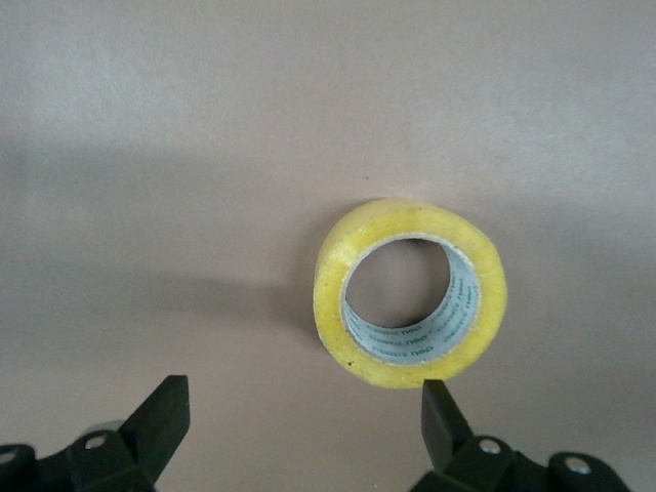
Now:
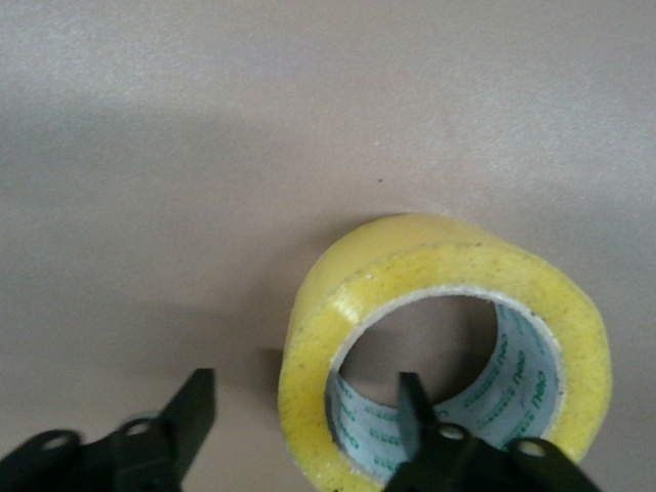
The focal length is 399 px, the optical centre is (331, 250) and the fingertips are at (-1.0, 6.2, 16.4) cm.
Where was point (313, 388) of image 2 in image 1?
[333, 298]
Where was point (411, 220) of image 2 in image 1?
[386, 200]
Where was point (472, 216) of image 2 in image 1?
[426, 197]
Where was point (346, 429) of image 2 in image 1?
[354, 329]
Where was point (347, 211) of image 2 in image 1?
[348, 198]
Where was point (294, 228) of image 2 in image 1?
[315, 210]
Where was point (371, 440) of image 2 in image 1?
[370, 339]
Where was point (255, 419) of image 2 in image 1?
[290, 339]
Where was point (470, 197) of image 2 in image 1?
[424, 185]
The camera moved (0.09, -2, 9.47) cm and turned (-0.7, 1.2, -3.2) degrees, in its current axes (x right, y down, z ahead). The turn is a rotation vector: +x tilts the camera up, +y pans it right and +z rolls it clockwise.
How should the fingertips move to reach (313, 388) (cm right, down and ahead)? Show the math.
Match in image 1: (333, 298)
Lens distortion: small
With the camera's turn undone = (333, 298) rotated by (0.7, -1.2, 3.2) degrees = (322, 293)
Parallax in y = 293 - 388 = -95 px
Pixels from centre = 293 - 250 = 43 px
Depth = (focal length * move down - pixels from centre * move ahead) / parallax = (399 * (-2) - 43 * 9.47) / (-95) = (-798 - 407.21) / (-95) = -1205.21 / (-95) = 12.7 cm
Right of the camera = (x - centre x) * depth / focal length = (313 - 331) * 12.7 / 399 = -0.6 cm
Down from the camera = (y - centre y) * depth / focal length = (388 - 250) * 12.7 / 399 = 4.4 cm
From the fingertips = (right, down, depth) - fingertips = (-0.6, 4.4, 12.7) - (-1.0, 6.2, 16.4) = (0.4, -1.8, -3.7) cm
Between the fingers? no
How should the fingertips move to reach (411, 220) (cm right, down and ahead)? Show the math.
Match in image 1: (386, 200)
Lens distortion: small
With the camera's turn undone = (386, 200) rotated by (0.7, -1.2, 3.2) degrees = (380, 198)
Parallax in x = 380 - 411 = -31 px
Pixels from centre = 380 - 331 = 49 px
Depth = (focal length * move right - pixels from centre * move ahead) / parallax = (399 * 0.09 - 49 * 9.47) / (-31) = (35.91 - 464.03) / (-31) = -428.12 / (-31) = 13.8 cm
Right of the camera = (x - centre x) * depth / focal length = (411 - 331) * 13.8 / 399 = 2.8 cm
Down from the camera = (y - centre y) * depth / focal length = (220 - 250) * 13.8 / 399 = -1.0 cm
From the fingertips = (right, down, depth) - fingertips = (2.8, -1.0, 13.8) - (-1.0, 6.2, 16.4) = (3.8, -7.2, -2.6) cm
Between the fingers? no
